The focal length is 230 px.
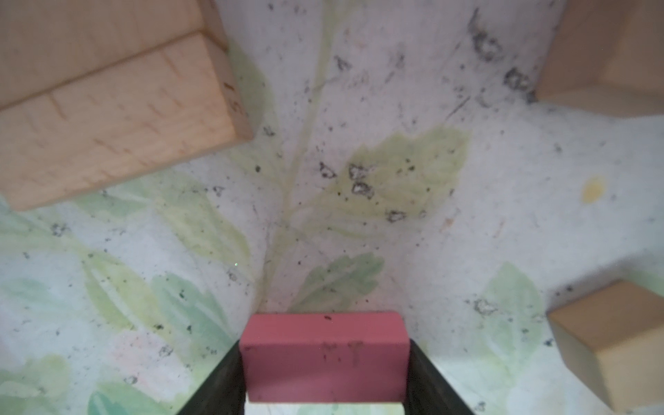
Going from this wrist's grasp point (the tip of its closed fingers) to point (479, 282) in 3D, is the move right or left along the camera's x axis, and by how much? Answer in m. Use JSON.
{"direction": "right", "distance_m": 0.060}

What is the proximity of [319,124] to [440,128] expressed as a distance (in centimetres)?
3.9

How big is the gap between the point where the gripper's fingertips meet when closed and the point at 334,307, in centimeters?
1.8

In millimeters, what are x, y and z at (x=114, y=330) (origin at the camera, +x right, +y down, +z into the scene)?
(-92, 44, 101)

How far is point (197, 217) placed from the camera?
0.086m

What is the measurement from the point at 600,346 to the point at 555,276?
0.022m

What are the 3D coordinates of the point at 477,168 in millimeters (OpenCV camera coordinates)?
(51, -16, 78)

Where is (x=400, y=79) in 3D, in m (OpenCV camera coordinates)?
(0.023, -0.040, 0.071)

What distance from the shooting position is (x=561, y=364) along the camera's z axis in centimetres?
9.9

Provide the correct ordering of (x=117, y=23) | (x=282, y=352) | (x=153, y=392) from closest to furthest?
(x=117, y=23)
(x=282, y=352)
(x=153, y=392)

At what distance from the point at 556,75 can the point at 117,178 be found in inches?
5.03

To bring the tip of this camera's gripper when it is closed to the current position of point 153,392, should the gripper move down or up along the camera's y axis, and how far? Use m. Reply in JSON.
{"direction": "down", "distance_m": 0.026}

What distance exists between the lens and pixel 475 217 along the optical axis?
0.083 meters

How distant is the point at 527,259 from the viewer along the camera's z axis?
0.284 feet

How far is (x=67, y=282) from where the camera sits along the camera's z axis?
0.311ft

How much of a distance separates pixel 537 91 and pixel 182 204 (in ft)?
0.397

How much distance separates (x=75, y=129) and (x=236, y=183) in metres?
0.043

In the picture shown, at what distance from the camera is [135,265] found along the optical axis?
3.61 inches

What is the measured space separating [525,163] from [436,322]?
63 mm

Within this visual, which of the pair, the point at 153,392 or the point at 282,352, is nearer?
the point at 282,352

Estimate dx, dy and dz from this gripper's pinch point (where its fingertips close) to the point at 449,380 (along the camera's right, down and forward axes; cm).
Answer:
(5.6, 1.6, 0.9)

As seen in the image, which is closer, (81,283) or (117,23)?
(117,23)

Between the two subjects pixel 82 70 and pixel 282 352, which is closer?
pixel 82 70

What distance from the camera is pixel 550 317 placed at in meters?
0.091

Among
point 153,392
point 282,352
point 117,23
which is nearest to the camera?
point 117,23

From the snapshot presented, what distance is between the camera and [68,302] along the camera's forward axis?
9.8 cm

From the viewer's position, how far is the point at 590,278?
8.8 cm
